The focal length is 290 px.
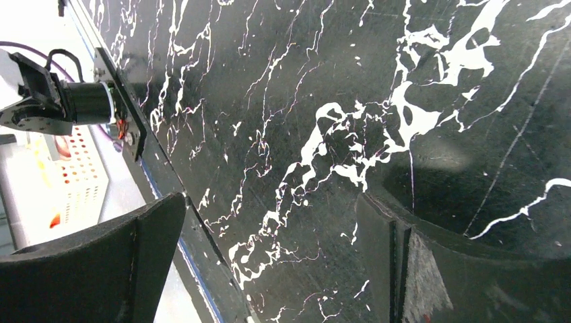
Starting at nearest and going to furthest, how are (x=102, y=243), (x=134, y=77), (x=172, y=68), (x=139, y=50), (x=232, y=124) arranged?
(x=102, y=243)
(x=232, y=124)
(x=172, y=68)
(x=139, y=50)
(x=134, y=77)

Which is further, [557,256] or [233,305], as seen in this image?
[233,305]

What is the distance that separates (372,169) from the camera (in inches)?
6.64

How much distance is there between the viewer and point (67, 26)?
585 mm

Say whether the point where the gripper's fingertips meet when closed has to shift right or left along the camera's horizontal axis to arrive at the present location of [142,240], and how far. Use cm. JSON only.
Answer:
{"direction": "left", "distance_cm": 4.2}

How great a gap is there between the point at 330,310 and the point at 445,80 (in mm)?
172

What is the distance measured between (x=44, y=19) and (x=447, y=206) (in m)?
0.776

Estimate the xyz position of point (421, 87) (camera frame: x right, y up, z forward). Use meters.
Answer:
(0.066, 0.038, 0.142)

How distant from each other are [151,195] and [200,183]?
0.508 feet

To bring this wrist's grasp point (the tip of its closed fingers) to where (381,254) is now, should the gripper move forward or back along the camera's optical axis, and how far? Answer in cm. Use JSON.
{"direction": "back", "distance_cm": 3.7}

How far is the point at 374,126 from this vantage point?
163 millimetres

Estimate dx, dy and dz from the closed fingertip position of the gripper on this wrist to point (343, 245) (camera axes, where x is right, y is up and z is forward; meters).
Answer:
(0.047, -0.037, 0.045)

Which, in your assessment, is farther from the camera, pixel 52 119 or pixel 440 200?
pixel 52 119

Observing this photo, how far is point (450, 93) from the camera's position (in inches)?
5.26

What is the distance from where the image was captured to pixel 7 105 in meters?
0.334

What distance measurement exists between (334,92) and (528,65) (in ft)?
0.300

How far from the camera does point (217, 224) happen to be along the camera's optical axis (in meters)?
0.307

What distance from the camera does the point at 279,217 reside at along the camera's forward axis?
235 millimetres

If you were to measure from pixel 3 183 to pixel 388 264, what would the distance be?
2.653 meters

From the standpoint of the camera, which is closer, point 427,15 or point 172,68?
point 427,15

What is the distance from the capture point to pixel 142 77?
1.228ft

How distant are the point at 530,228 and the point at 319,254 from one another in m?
0.125

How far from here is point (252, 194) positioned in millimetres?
255

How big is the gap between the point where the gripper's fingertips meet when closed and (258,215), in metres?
0.109

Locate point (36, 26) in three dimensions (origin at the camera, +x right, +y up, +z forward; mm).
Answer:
(-500, 277, 580)

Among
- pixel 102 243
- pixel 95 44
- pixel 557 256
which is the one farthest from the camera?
pixel 95 44

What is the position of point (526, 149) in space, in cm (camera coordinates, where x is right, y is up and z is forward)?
(9.9, 0.6, 11.8)
